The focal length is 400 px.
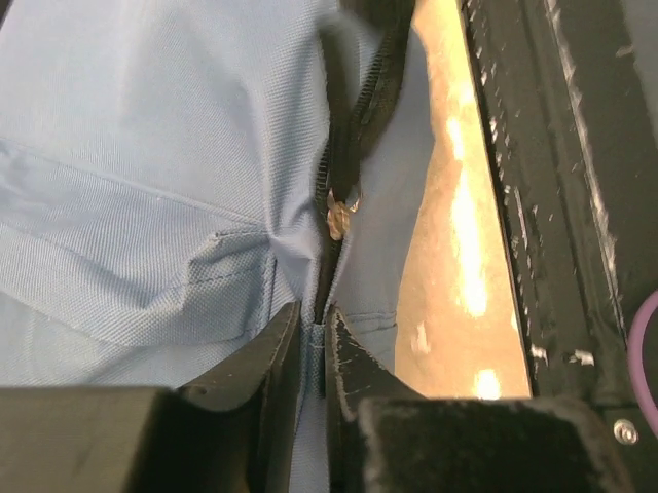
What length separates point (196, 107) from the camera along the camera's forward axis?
7.27 inches

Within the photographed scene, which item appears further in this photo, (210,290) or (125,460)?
(210,290)

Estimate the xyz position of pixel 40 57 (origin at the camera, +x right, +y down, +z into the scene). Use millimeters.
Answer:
(-171, -112, 230)

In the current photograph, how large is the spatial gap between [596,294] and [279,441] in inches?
10.64

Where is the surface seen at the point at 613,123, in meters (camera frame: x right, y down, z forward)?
(0.205, -0.093, 0.293)

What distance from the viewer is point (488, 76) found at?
1.043ft

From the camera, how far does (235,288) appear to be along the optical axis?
169 mm

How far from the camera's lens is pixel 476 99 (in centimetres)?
31.9

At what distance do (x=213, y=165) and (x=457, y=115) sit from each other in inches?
8.53

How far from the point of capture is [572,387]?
270mm

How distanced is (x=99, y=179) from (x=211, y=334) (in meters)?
0.10

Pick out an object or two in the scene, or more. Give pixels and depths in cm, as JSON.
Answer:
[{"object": "brass slider", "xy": [336, 217], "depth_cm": 15.3}, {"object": "black zipper", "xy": [344, 144], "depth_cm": 15.2}]

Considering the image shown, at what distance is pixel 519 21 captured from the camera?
32.0 cm

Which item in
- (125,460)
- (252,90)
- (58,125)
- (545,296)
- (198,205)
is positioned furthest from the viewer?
(545,296)

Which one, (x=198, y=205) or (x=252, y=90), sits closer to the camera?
(x=252, y=90)

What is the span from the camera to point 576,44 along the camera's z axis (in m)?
0.31

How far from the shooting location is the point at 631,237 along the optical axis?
0.910 feet

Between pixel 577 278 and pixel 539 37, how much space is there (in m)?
0.19
